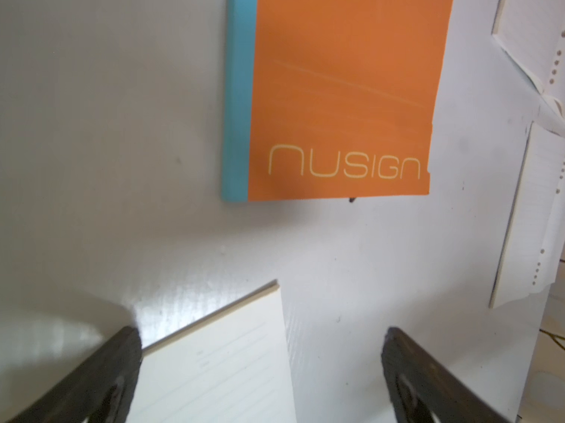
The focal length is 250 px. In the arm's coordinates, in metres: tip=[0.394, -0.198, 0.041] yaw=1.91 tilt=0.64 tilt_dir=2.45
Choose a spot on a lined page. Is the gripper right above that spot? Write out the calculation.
Lined page: pixel (542, 167)
Spot straight below the gripper: (232, 306)
Gap right in the image ~ 0.419 m
Gap up in the image ~ 0.052 m
Image right, in the arm's axes = (cos(yaw), sin(yaw)) = (cos(1.91), sin(1.91)) = (-0.333, 0.943)
Image up, in the arm's axes = (-sin(yaw), cos(yaw)) = (-0.943, -0.333)
Move = gap right * image right + gap up * image up = 0.419 * (-0.333, 0.943) + 0.052 * (-0.943, -0.333) = (-0.189, 0.378) m
New position = tip + move = (0.394, -0.198) + (-0.189, 0.378) = (0.205, 0.180) m
Distance to move = sqrt((-0.189)**2 + 0.378**2) = 0.423 m
Lined up (within 0.02 m)? 0.423 >= 0.02, so no
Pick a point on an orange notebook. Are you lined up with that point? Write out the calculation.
Orange notebook: pixel (336, 44)
Spot straight below the gripper: (232, 306)
Gap right in the image ~ 0.054 m
Gap up in the image ~ 0.114 m
Image right, in the arm's axes = (cos(yaw), sin(yaw)) = (cos(1.91), sin(1.91)) = (-0.333, 0.943)
Image up, in the arm's axes = (-sin(yaw), cos(yaw)) = (-0.943, -0.333)
Move = gap right * image right + gap up * image up = 0.054 * (-0.333, 0.943) + 0.114 * (-0.943, -0.333) = (-0.125, 0.013) m
New position = tip + move = (0.394, -0.198) + (-0.125, 0.013) = (0.269, -0.185) m
Distance to move = sqrt((-0.125)**2 + 0.013**2) = 0.126 m
Lined up (within 0.02 m)? 0.126 >= 0.02, so no
